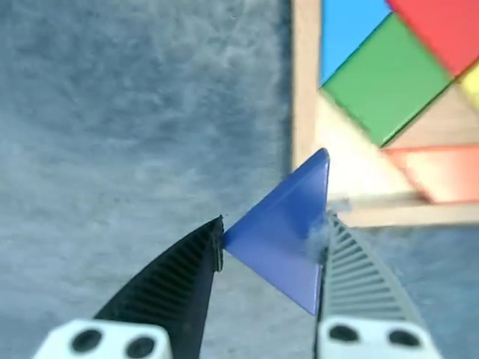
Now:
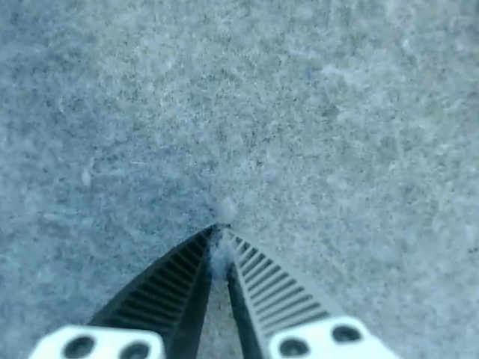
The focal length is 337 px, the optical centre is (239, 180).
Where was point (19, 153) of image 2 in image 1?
out of view
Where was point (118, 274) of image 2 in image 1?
[29, 299]
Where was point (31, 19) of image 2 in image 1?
out of view
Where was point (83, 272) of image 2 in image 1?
[5, 299]
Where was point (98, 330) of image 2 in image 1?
on the gripper
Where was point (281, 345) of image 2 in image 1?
on the gripper
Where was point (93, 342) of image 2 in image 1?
on the gripper
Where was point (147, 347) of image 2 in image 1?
on the gripper
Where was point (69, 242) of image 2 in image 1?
out of view
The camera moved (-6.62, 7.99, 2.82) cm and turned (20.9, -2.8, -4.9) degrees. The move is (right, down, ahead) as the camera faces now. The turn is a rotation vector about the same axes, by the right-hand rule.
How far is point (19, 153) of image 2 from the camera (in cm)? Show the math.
Match in image 1: out of view, so can't triangulate
Estimated depth ≈ 12.7 cm
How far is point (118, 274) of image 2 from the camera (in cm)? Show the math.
Match in image 1: (29, 299)
Lens distortion: small
With the camera's turn undone = (29, 299) rotated by (-20.9, 2.8, 4.9) degrees = (-8, 435)
Disparity in y = 435 − 274 = 161 px
Pixels from centre = 435 − 180 = 255 px
Depth = (focal length × move down − pixels from centre × move ahead) / disparity = (337 × 7.99 − 255 × 2.82) / 161 = (2692.63 − 719.1) / 161 = 1973.53 / 161 = 12.3 cm
